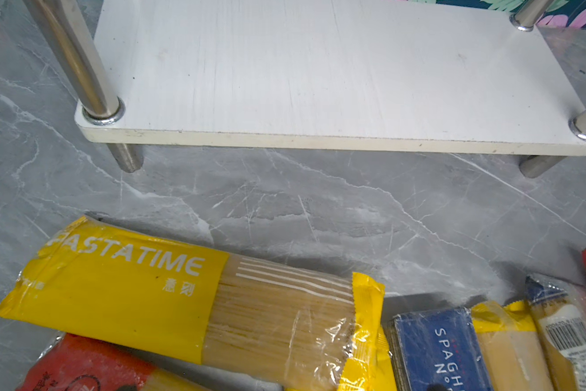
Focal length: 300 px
[request] How far is the blue Barilla spaghetti box seen at column 432, row 337 to the yellow Pastatime bag seen at column 116, row 285?
[reply] Straight line: 0.241 m.
[request] Work out how long the yellow Pastatime bag seen at column 116, row 285 is.
[reply] Around 0.141 m long.
